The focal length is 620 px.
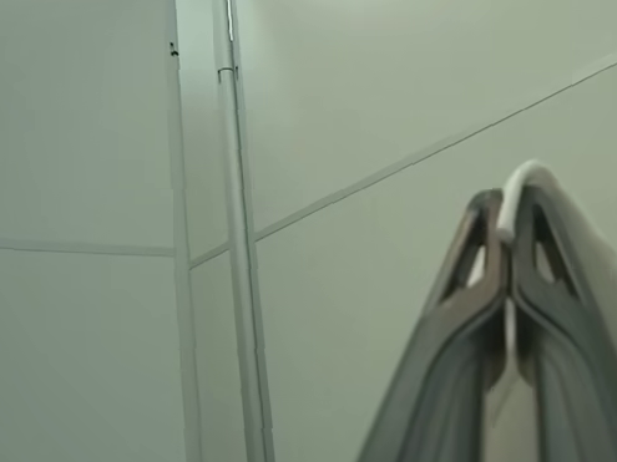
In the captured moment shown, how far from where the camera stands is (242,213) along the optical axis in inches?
43.07

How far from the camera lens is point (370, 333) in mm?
882

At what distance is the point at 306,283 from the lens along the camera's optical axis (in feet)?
3.225

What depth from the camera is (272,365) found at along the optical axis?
1.037 meters

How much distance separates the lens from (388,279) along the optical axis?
2.822ft

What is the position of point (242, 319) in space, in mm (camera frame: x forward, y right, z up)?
(1073, -97, -137)

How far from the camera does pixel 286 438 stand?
1.012 meters

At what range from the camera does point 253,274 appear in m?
1.073

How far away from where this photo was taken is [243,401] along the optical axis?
106.5 centimetres

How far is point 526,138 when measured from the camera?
69.5cm
